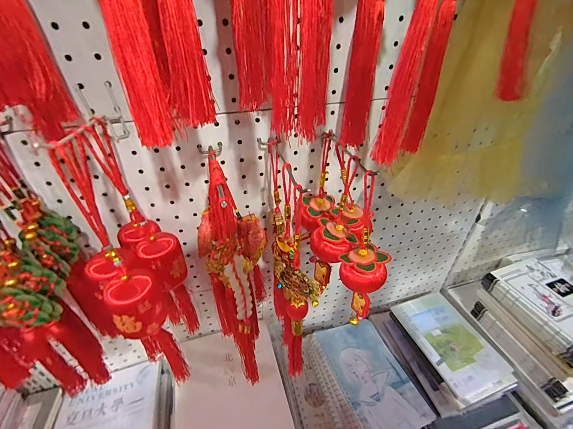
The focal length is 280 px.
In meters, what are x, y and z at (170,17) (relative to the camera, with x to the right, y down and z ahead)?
(-0.067, -0.114, 0.161)

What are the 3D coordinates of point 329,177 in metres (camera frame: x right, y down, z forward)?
(0.066, -0.057, 0.425)

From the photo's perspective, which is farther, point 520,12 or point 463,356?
point 463,356

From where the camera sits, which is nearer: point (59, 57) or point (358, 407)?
point (59, 57)

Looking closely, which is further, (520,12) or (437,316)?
(437,316)

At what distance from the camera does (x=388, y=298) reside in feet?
2.23

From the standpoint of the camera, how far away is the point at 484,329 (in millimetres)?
625

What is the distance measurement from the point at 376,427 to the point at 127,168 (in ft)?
1.75

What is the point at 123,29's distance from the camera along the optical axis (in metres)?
0.15

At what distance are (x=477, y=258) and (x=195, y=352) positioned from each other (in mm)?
679

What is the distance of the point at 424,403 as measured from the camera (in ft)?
1.62

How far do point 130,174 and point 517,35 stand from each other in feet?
1.36

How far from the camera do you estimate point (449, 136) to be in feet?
1.41

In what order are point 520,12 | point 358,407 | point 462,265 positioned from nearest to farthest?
point 520,12 → point 358,407 → point 462,265

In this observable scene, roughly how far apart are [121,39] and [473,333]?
29.79 inches

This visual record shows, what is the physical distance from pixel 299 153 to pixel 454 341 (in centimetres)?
52.3

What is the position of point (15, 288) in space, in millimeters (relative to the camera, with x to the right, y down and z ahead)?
(-243, 67, 250)

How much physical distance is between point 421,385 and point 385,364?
87mm

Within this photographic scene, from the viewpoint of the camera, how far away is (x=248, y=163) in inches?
14.64

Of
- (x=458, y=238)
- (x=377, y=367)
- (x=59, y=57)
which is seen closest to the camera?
(x=59, y=57)

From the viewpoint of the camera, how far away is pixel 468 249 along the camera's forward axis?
655 millimetres

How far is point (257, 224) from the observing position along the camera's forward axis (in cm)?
35.6

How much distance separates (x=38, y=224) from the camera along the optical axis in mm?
297
